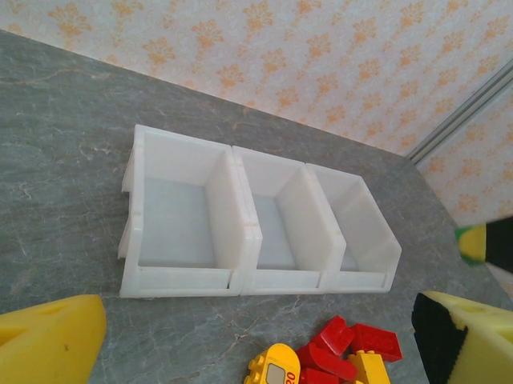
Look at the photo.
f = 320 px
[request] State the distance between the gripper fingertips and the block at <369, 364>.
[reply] 32.8 centimeters in a straight line.
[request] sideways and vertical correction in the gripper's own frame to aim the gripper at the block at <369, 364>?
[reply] You'd move 12.8 centimeters right and 25.4 centimeters down.
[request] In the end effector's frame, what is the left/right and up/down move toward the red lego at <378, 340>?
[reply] Shift 15.3 centimeters right and 26.4 centimeters down.
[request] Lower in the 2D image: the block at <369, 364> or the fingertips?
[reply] In the 2D image, the block at <369, 364> appears lower than the fingertips.
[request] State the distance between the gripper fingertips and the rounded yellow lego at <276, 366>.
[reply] 24.6 centimeters in a straight line.
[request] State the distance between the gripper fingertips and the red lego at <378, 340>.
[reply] 36.7 centimeters in a straight line.
